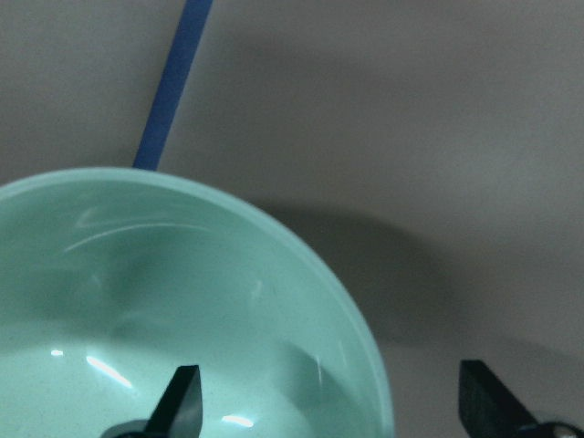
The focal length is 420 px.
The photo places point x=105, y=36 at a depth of 17.2 centimeters.
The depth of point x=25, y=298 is 17.8 centimeters.
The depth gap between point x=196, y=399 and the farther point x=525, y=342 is 4.4 centimeters.
